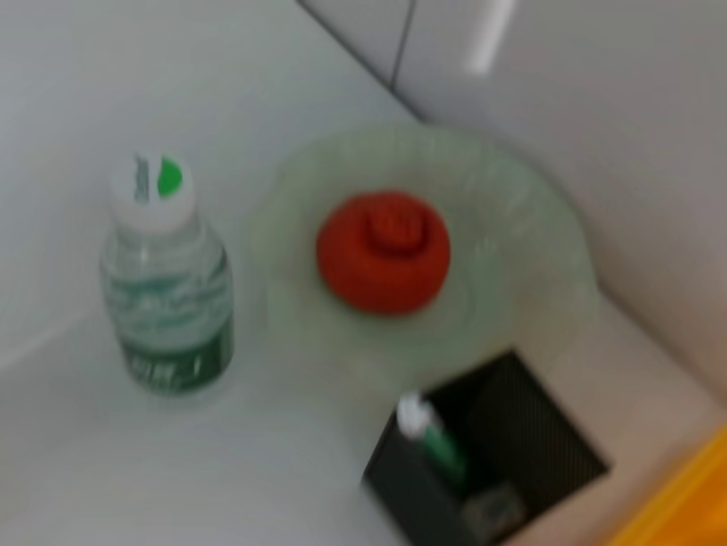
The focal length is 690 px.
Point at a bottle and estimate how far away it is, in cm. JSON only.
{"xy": [168, 284], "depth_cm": 29.6}
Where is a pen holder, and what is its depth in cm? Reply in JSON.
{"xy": [487, 468], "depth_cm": 39.2}
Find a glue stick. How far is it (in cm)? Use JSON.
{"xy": [431, 439], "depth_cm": 31.4}
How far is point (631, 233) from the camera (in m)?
0.459
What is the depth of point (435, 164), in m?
0.481
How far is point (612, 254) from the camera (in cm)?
48.0
